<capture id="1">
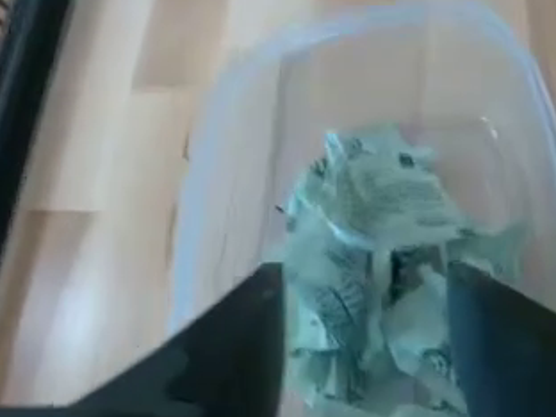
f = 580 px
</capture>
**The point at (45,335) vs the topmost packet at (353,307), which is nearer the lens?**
The topmost packet at (353,307) is closest.

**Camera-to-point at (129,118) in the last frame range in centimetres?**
Its depth is about 25.0 centimetres.

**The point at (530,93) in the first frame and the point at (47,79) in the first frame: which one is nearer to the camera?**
The point at (530,93) in the first frame, it seems.

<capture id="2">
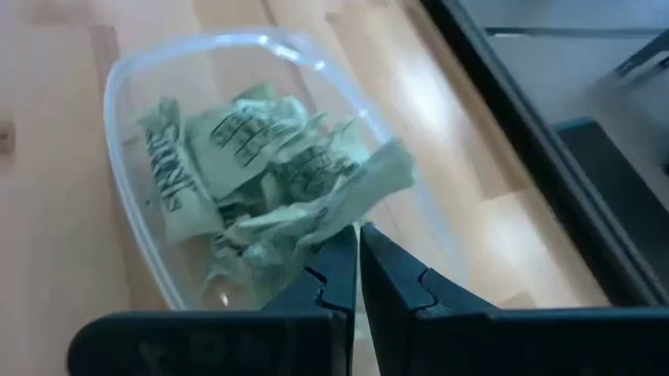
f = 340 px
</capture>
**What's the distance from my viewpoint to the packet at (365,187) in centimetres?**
Approximately 11.2 centimetres.

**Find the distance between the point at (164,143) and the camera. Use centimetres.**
Its depth is about 12.1 centimetres.

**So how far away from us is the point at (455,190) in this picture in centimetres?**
Approximately 20.3 centimetres.

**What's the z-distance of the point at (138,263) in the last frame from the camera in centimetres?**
It's about 13.5 centimetres away.

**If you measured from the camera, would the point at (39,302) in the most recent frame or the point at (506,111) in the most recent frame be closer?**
The point at (39,302) in the most recent frame is in front.

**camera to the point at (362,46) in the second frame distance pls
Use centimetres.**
Roughly 24.0 centimetres from the viewpoint.

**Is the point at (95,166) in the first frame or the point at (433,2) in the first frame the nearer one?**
It's the point at (433,2) in the first frame.

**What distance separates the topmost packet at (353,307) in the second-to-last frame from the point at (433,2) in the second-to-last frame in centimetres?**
My estimate is 11.4 centimetres.

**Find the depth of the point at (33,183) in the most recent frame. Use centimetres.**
That's 13.7 centimetres.

